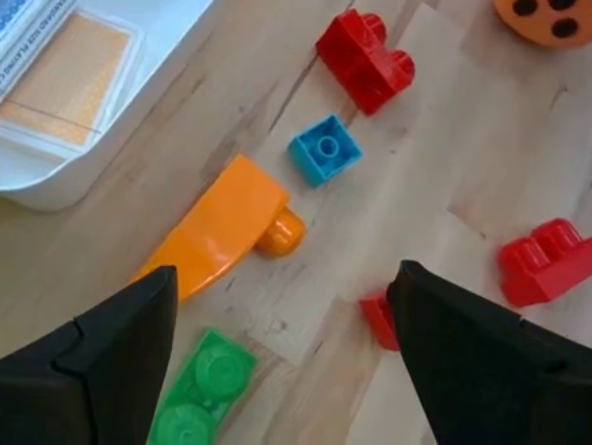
Question: Which horizontal direction in the camera image points from the blue block at (324, 148) toward the green block at (212, 383): left or right?
Answer: left

Question: Project the centers of the green block at (212, 383) and the blue block at (324, 148) onto the image's horizontal axis. Which end of the resulting interval, left or right, comes from the blue block at (324, 148)?
Answer: right

Question: If a waterline drawn on the image rose steadily from its bottom edge, which of the blue block at (324, 148) or the orange block at (239, 219) would it reach last?
Answer: the blue block

